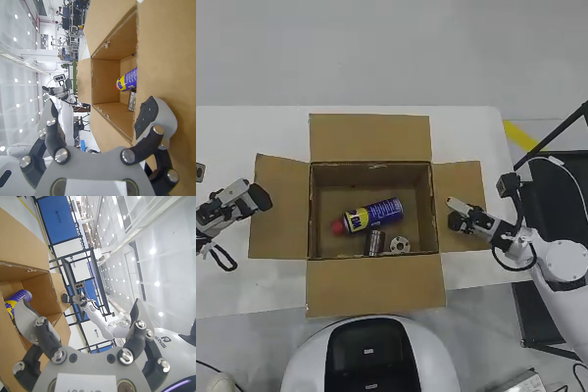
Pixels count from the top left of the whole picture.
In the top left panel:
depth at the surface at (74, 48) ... 216in
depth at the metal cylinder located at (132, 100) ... 13in
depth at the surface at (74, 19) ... 162in
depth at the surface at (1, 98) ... 155in
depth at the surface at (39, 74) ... 255in
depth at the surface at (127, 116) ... 11in
